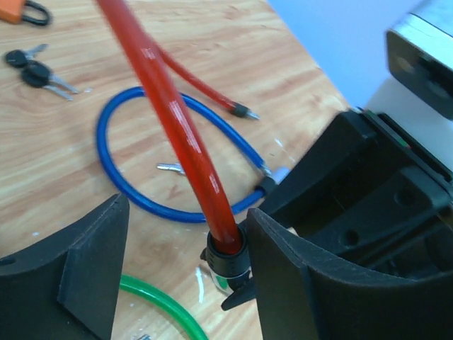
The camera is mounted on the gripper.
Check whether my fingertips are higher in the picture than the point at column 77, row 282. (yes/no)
Yes.

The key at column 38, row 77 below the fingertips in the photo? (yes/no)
No.

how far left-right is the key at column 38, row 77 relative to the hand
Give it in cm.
15.3 cm to the left.

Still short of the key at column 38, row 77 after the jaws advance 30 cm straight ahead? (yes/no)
No.

